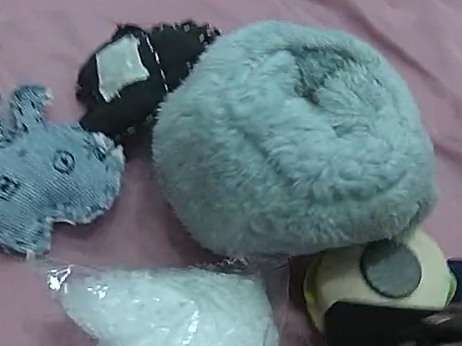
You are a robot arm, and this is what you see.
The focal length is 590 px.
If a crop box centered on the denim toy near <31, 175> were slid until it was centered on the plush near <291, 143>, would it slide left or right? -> Right
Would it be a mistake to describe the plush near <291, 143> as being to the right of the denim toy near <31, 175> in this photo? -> No
